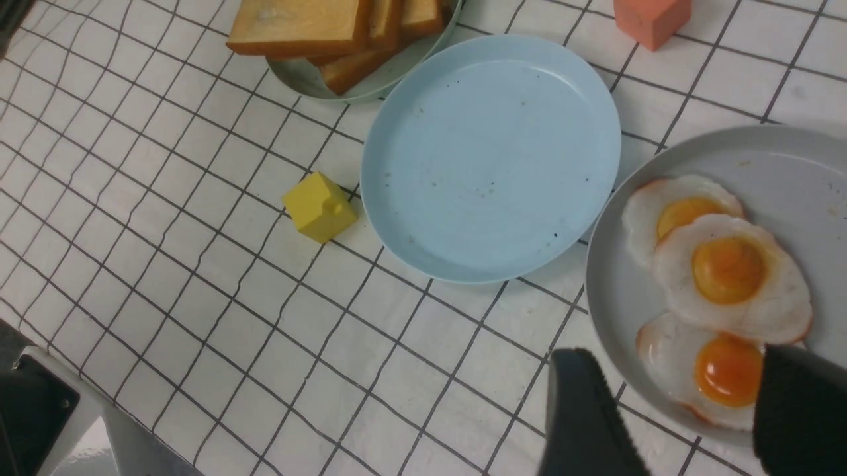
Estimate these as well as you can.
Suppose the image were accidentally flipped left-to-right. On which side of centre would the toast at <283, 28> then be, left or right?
right
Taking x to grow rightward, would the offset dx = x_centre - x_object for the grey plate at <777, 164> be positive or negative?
negative
